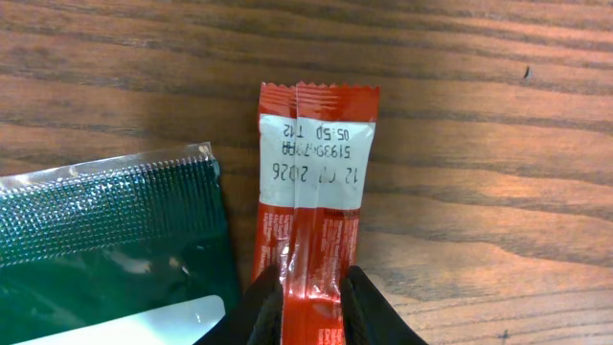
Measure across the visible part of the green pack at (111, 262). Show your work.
Real size ~ 4.4 cm
Endpoints: (95, 161), (120, 317)
Apparent size = sqrt((120 - 95)**2 + (317 - 161)**2) = 158 px
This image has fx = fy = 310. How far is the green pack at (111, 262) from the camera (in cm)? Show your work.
Distance = focal length * real size / apparent size = 310 * 4.4 / 158 = 8.6 cm
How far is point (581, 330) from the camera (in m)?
0.119
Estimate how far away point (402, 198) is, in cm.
10.0
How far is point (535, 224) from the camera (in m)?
0.109
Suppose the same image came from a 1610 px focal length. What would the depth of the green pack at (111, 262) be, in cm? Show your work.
Distance = focal length * real size / apparent size = 1610 * 4.4 / 158 = 44.8 cm
